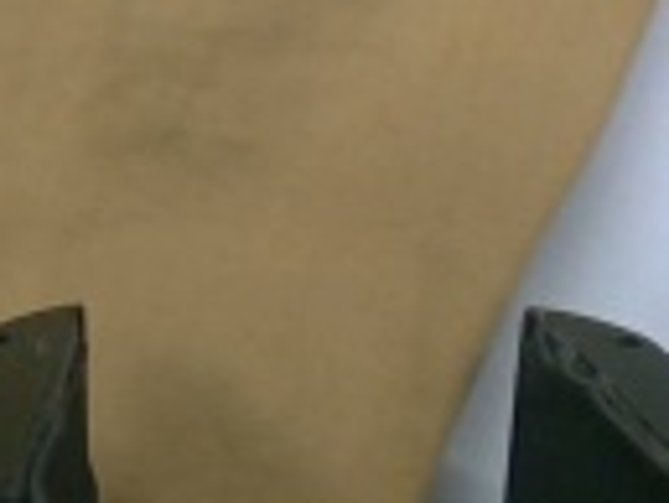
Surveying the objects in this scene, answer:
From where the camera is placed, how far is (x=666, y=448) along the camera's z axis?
7.6 cm

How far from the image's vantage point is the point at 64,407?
0.08 m

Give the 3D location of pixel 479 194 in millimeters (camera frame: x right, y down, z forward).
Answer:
(16, -6, 132)

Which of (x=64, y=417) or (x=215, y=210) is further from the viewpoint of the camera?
(x=215, y=210)

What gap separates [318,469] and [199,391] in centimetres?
1.5

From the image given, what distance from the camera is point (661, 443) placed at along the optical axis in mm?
77

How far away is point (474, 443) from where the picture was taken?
0.12m

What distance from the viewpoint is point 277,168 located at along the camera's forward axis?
132 millimetres

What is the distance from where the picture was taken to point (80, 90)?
0.13 metres

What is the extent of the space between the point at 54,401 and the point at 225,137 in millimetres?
59

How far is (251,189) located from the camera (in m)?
0.13

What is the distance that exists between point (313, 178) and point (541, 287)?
29 millimetres

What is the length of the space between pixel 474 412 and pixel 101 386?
0.04 meters

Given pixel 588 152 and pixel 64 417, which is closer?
pixel 64 417

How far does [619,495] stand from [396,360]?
0.05 meters

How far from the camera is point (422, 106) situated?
136 millimetres

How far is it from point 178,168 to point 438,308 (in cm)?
3.4

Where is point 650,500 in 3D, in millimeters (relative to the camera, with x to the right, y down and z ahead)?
(20, 16, 75)

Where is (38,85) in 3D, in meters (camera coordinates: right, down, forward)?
(-0.035, -0.020, 0.133)

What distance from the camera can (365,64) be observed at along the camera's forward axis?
138 mm
